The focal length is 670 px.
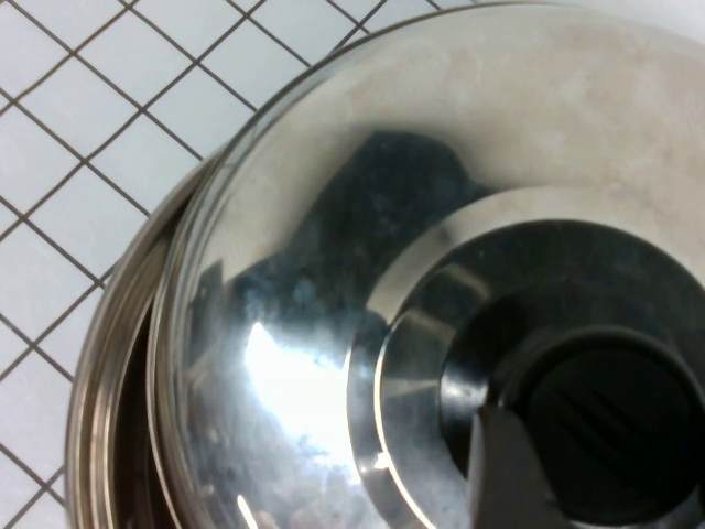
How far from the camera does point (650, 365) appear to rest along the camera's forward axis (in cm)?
12.7

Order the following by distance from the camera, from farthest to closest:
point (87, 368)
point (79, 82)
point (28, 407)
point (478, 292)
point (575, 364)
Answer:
1. point (79, 82)
2. point (28, 407)
3. point (87, 368)
4. point (478, 292)
5. point (575, 364)

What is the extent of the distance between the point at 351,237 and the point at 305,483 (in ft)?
0.19

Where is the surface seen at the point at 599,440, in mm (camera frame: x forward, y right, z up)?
(123, 45, -29)

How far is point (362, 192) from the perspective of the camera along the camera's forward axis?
165 millimetres

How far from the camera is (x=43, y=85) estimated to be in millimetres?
342

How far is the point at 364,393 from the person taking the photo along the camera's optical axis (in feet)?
0.51

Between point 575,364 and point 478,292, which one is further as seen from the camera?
point 478,292

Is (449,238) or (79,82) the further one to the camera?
(79,82)

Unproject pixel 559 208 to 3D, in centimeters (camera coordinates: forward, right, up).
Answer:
(16.6, 5.2, 1.7)

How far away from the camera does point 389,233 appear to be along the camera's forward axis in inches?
6.48

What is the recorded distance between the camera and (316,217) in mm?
163

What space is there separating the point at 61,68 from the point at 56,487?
0.21m

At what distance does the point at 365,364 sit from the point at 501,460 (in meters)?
0.06

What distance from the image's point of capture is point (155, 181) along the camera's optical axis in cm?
33.4

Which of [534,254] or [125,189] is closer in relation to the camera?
[534,254]

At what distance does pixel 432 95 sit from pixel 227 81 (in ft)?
0.69

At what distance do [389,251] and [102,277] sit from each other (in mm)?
199

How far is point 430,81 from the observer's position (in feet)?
0.57

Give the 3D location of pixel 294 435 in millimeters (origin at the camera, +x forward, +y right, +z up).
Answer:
(153, -13, -36)

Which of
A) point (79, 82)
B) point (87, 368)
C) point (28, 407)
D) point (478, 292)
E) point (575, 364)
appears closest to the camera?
point (575, 364)

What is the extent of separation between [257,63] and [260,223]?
22.3 cm

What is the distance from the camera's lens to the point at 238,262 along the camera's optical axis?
162 mm
